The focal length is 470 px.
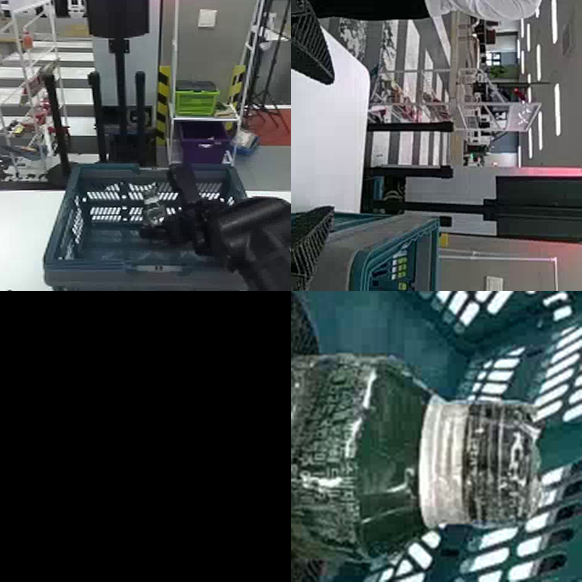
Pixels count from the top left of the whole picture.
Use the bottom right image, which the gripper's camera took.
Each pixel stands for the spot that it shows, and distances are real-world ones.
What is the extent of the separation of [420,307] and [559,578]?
277mm

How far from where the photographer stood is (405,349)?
396mm

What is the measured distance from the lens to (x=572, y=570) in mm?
195

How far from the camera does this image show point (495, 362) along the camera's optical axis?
381 millimetres

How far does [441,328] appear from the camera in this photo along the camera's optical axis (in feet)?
1.364

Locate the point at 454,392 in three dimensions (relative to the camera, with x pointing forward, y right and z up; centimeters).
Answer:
(42.1, 1.8, 3.9)

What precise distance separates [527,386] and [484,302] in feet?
0.304

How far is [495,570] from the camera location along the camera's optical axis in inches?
9.13

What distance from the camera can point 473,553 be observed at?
254 mm

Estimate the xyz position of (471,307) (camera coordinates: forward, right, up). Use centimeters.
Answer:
(40.7, 3.2, 11.2)

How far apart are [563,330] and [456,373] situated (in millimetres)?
126

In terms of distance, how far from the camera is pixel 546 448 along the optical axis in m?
0.266

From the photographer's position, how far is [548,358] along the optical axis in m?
0.316

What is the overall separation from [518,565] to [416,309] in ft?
0.848

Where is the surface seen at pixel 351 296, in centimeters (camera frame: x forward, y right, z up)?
(37.4, -6.4, 10.9)

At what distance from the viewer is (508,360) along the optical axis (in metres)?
0.365

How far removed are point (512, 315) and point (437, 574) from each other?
0.692 ft
